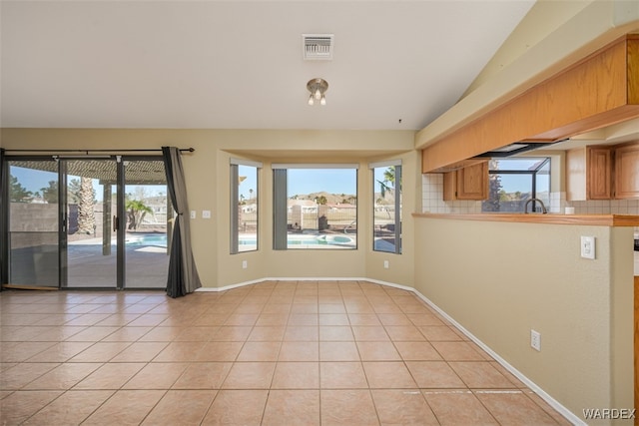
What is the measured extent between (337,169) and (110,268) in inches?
164

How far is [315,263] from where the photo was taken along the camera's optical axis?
16.0 ft

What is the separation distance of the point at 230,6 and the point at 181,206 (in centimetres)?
278

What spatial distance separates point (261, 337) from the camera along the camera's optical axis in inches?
107

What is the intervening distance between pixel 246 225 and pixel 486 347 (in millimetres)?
3803

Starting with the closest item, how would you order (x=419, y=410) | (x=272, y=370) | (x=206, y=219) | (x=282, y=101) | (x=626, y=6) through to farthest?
(x=626, y=6), (x=419, y=410), (x=272, y=370), (x=282, y=101), (x=206, y=219)

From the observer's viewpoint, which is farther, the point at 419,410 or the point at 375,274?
the point at 375,274

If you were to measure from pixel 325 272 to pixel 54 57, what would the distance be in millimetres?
4601

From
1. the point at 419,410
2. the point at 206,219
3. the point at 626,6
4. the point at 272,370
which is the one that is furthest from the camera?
the point at 206,219

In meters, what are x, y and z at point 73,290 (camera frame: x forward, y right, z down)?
(4.24, -3.95, 1.25)

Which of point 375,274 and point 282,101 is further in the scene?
point 375,274

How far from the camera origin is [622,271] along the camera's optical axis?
1434 mm

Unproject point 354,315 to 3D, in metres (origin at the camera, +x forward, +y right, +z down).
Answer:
(3.26, 0.44, 1.27)

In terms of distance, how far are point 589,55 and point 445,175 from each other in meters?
2.58

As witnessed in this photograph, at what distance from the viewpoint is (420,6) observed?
244 cm

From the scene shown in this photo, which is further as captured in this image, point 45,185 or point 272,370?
point 45,185

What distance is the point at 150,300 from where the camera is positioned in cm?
384

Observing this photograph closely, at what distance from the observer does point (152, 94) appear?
11.4ft

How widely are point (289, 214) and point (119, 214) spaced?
2751 mm

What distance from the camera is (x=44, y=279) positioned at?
14.1 ft

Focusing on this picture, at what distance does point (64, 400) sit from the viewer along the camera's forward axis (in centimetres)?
185

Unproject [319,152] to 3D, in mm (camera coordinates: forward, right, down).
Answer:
(4320, -8, -996)

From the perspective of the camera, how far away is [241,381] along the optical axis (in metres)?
2.04
